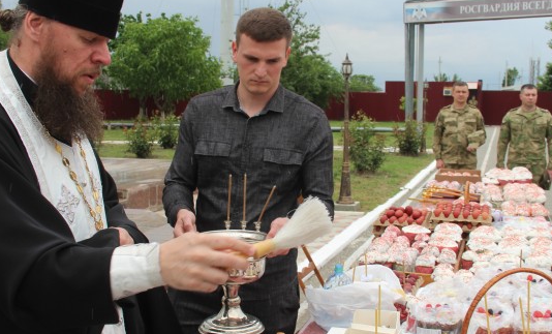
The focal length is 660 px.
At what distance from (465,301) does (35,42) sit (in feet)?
7.81

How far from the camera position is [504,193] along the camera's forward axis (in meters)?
7.02

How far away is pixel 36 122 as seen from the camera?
5.66 feet

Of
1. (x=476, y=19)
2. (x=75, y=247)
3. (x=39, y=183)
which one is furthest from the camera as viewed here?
(x=476, y=19)

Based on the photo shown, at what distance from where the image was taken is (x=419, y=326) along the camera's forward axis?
3006 millimetres

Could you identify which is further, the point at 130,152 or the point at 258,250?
the point at 130,152

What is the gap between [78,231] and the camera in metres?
1.83

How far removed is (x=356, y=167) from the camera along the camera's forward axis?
58.5ft

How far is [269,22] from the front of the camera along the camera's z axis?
2917mm

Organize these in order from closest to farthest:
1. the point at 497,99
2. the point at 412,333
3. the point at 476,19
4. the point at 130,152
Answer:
the point at 412,333
the point at 130,152
the point at 476,19
the point at 497,99

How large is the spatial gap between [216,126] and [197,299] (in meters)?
0.80

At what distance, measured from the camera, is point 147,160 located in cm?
1560

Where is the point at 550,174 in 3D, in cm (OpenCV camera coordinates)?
(419, 11, 1000)

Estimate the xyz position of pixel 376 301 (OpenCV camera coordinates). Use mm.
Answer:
(476, 634, 3076)

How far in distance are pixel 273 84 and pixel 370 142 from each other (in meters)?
15.3

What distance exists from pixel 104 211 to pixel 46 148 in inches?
16.7

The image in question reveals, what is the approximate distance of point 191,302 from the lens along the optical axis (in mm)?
2970

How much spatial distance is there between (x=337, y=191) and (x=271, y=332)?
11.5m

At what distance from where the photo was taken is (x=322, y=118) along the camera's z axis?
123 inches

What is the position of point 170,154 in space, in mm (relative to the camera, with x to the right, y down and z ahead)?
(-3341, -388, 20799)

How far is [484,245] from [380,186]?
1083 centimetres

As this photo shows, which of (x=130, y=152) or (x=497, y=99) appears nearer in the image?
(x=130, y=152)

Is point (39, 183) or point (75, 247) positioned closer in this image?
point (75, 247)
